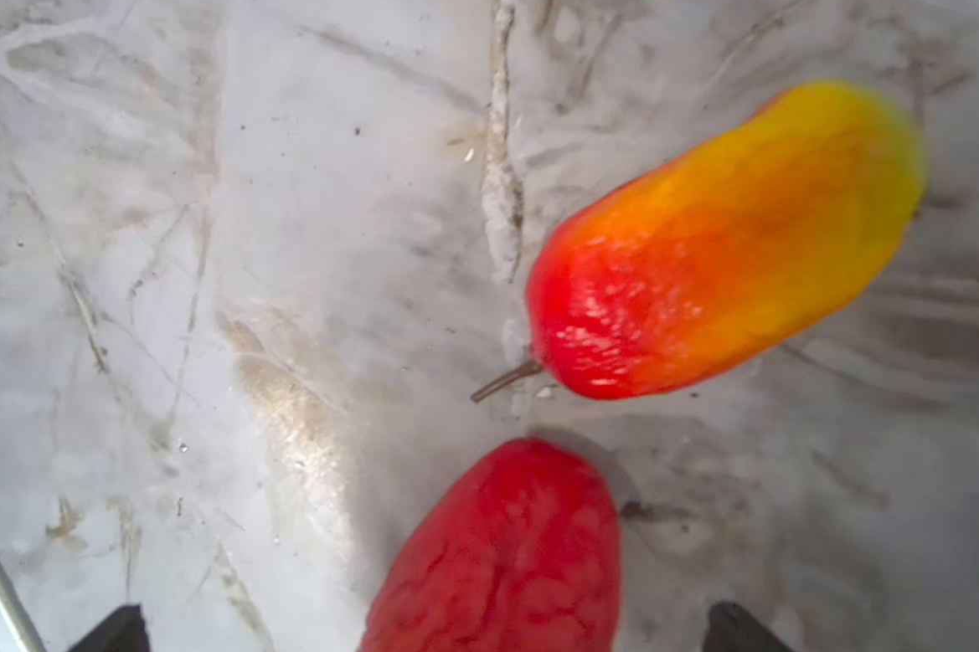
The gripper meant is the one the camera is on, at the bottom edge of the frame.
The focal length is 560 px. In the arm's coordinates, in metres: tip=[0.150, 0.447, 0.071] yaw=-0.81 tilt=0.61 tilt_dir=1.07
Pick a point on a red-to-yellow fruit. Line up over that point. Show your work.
Red-to-yellow fruit: at (750, 236)
Where the gripper would land: (433, 610)
Error right in the picture: about 0.057 m
Error up in the picture: about 0.063 m
Picture right, in the arm's axes = (cos(yaw), sin(yaw)) = (cos(-0.81), sin(-0.81)) = (0.689, -0.724)
Picture up, in the arm's axes = (-sin(yaw), cos(yaw)) = (0.724, 0.689)
Move = error right * picture right + error up * picture up = 0.057 * (0.689, -0.724) + 0.063 * (0.724, 0.689) = (0.085, 0.002) m
Goal = tip + move = (0.150, 0.447) + (0.085, 0.002) = (0.235, 0.449) m
Length of the move = sqrt(0.085^2 + 0.002^2) = 0.085 m
Lined up to begin with (within 0.02 m)? 0.085 >= 0.02, so no
